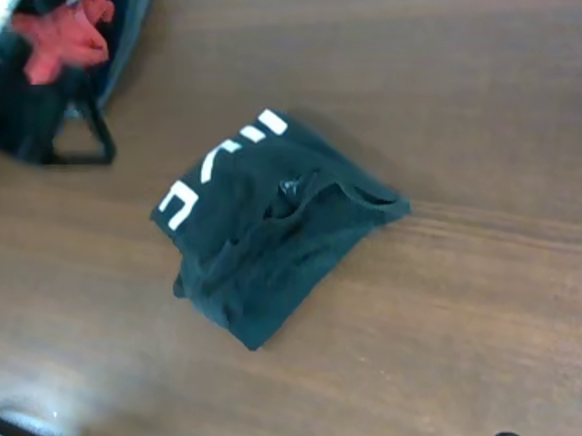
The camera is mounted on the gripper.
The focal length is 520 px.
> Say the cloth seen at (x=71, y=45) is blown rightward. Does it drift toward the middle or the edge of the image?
The middle.
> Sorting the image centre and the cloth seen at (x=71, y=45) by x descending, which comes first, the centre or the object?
The centre.
